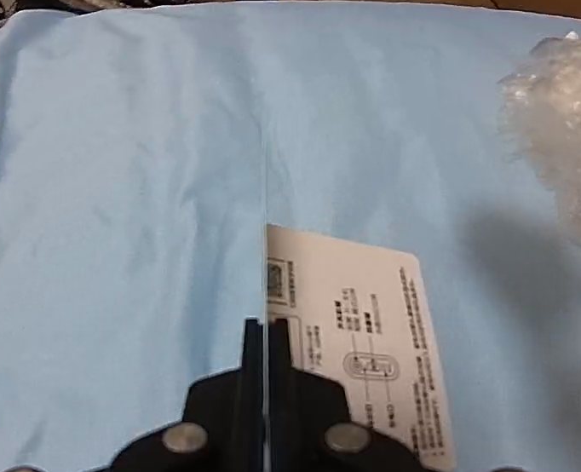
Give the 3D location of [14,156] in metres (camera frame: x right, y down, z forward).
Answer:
(-0.156, -0.044, 0.266)

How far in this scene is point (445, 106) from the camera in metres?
0.313

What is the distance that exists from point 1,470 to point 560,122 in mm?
241

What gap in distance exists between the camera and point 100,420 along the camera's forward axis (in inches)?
7.78

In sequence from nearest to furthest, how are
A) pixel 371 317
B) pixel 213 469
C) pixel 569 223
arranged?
pixel 213 469, pixel 569 223, pixel 371 317

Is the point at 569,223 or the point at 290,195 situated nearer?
the point at 569,223

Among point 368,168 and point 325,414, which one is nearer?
point 325,414

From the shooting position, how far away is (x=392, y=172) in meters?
0.281

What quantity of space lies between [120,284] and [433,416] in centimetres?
14.8

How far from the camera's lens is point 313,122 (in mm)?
297

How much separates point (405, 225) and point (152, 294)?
0.129 metres

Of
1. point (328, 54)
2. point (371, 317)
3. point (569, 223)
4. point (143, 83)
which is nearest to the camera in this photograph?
point (569, 223)

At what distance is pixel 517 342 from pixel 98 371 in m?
0.193

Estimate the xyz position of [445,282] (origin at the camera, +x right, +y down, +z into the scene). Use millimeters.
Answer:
(75, 23, 247)

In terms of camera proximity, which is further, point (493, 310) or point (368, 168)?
point (368, 168)

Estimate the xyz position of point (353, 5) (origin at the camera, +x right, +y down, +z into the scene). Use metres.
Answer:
(0.049, -0.176, 0.373)

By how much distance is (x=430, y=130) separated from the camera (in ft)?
0.986

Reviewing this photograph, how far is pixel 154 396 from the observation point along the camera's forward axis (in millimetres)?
206

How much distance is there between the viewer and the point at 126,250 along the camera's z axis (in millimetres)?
242

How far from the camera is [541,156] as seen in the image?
0.142 meters

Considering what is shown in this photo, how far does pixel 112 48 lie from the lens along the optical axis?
0.321 meters

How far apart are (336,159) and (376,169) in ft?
0.074
